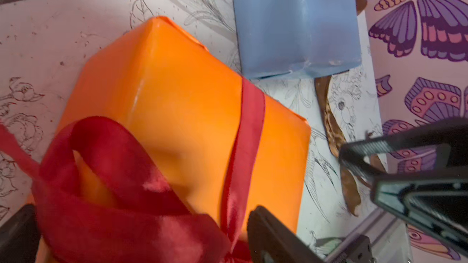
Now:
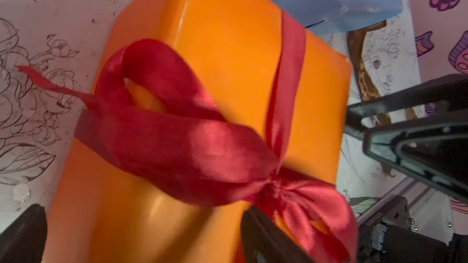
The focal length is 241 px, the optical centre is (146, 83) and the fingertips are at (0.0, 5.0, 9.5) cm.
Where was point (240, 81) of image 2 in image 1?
[196, 157]
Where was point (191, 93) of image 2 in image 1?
[142, 178]
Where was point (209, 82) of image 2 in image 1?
[163, 163]
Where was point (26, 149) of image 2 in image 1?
out of view
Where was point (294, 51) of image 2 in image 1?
[252, 121]
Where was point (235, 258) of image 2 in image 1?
out of view
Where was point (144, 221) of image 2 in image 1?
out of view
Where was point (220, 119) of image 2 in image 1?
[172, 210]
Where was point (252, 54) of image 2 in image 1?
[209, 128]
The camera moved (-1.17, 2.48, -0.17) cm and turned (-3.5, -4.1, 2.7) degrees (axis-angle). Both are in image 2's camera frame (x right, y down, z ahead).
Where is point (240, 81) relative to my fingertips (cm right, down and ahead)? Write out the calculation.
In image 1: (196, 157)
Lens distortion: small, but non-square pixels can throw off triangulation
Estimated depth ≈ 11.2 cm
Right of the camera = (x − centre x) × depth ÷ focal length = (240 − 146) × 11.2 ÷ 241 = 4.4 cm
Down from the camera = (y − centre y) × depth ÷ focal length = (81 − 83) × 11.2 ÷ 241 = -0.1 cm
From the fingertips = (right, down, depth) − fingertips = (4.4, -0.1, 11.2) − (0.0, 5.0, 9.5) = (4.4, -5.1, 1.7) cm
Between the fingers? no
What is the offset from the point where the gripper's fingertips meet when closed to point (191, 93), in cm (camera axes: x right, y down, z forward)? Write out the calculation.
In image 1: (142, 178)
Lens distortion: small
With the camera's turn undone = (142, 178) rotated by (3.5, 4.1, -2.7) degrees = (163, 161)
Disparity in y = 161 − 93 = 68 px
Pixels from centre = 161 − 83 = 78 px
Depth = (focal length × move down − pixels from centre × move ahead) ÷ disparity = (241 × 2.48 − 78 × (-0.17)) ÷ 68 = (597.68 − (-13.26)) ÷ 68 = 610.94 ÷ 68 = 9.0 cm
Right of the camera = (x − centre x) × depth ÷ focal length = (191 − 146) × 9.0 ÷ 241 = 1.7 cm
Down from the camera = (y − centre y) × depth ÷ focal length = (93 − 83) × 9.0 ÷ 241 = 0.4 cm
From the fingertips = (right, down, depth) − fingertips = (1.7, 0.4, 9.0) − (0.0, 5.0, 9.5) = (1.7, -4.6, -0.5) cm
Between the fingers? no
